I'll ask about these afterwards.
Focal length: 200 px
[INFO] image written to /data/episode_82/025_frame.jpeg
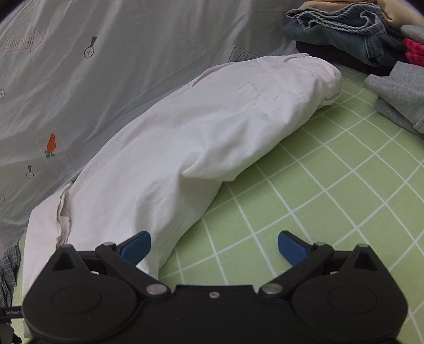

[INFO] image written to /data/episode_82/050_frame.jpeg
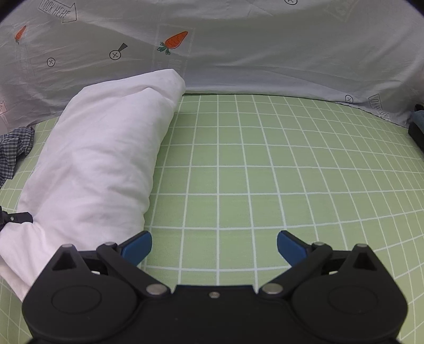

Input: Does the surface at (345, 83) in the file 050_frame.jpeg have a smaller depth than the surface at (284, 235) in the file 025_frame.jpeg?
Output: No
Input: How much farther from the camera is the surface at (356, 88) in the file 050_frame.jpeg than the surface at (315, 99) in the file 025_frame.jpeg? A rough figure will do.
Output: 203 millimetres
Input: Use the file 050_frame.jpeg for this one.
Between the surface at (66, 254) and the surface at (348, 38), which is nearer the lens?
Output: The surface at (66, 254)
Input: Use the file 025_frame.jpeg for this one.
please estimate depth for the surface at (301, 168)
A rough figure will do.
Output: 193 millimetres
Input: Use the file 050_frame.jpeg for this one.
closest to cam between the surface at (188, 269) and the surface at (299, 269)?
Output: The surface at (299, 269)
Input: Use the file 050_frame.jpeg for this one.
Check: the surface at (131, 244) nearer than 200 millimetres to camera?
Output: Yes
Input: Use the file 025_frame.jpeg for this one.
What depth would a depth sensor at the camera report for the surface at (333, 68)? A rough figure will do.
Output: 188 millimetres
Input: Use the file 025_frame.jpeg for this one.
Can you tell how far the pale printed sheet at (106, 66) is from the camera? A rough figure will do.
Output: 329 millimetres
